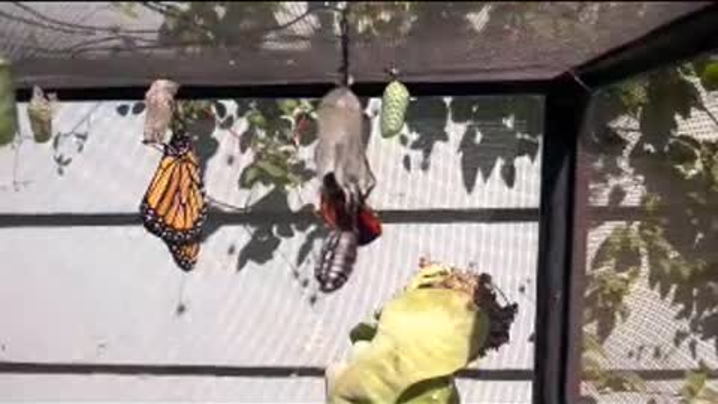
Q: For this image, determine the depth of the green chrysalis at [394, 108]. Measure in centimeters. Tell me briefly.
A: The distance from the camera to the green chrysalis at [394, 108] is 78.3 cm.
Q: Tell me how far it is between the empty chrysalis shell at [159, 109] and pixel [272, 115]. Measure in centimeters. Tell me briefly.
A: From the empty chrysalis shell at [159, 109] to pixel [272, 115] it is 14.0 cm.
Q: What's the distance from my viewpoint to the empty chrysalis shell at [159, 109]? Measure in centimeters. Tell me briefly.
A: The camera is separated from the empty chrysalis shell at [159, 109] by 79.2 cm.
Q: Can you tell if the black frame bar at [298, 89] is more than 36 cm away from the camera? Return a boolean.
A: true
Q: In this photo, does the monarch butterfly at [177, 201] lie less than 40 cm from the point the shot was taken from? Return a boolean.
A: false
